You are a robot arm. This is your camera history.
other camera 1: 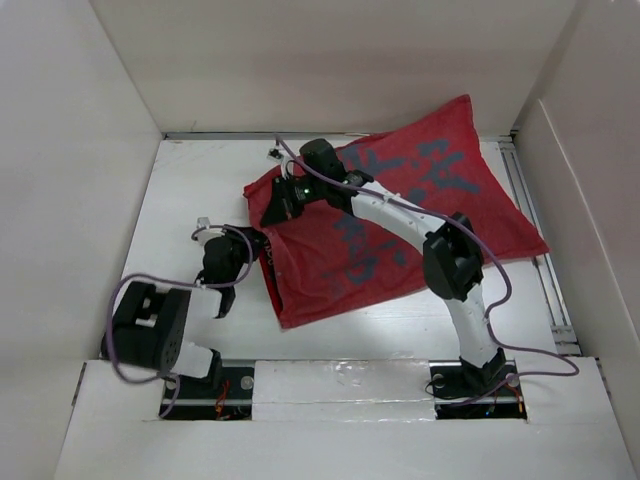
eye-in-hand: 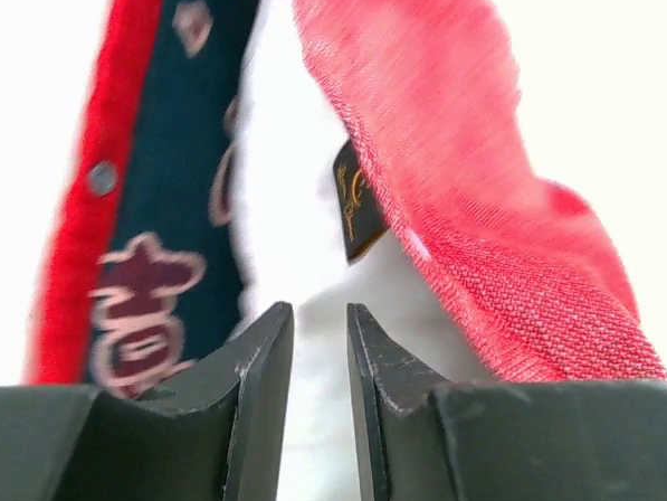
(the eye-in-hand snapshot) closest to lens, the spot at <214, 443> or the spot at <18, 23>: The spot at <214, 443>
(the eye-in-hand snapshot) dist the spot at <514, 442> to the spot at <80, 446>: 35 millimetres
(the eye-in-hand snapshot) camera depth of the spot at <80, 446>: 37 millimetres
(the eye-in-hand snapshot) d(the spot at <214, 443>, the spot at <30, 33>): 144 millimetres
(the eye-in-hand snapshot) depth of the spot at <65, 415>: 35 millimetres
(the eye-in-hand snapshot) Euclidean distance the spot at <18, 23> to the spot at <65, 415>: 151 millimetres
